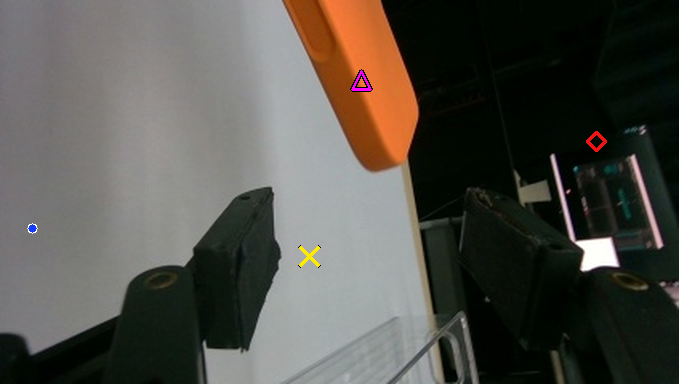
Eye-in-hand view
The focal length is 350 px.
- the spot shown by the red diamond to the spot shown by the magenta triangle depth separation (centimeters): 137.3
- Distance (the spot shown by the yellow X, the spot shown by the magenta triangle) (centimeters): 20.5
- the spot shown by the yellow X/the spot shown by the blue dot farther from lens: spot shown by the yellow X
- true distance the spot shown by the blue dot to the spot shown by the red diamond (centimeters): 182.0
